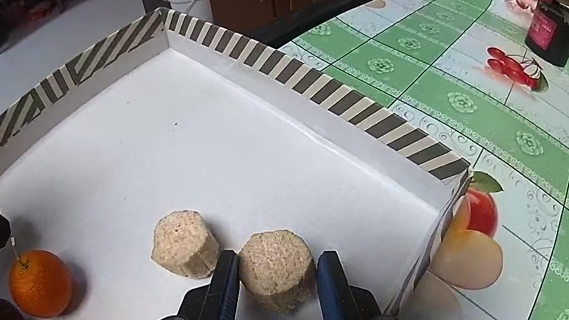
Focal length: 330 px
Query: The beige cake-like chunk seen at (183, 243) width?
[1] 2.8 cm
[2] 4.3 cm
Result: 1
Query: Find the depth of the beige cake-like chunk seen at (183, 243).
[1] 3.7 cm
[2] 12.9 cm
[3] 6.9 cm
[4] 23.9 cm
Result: 2
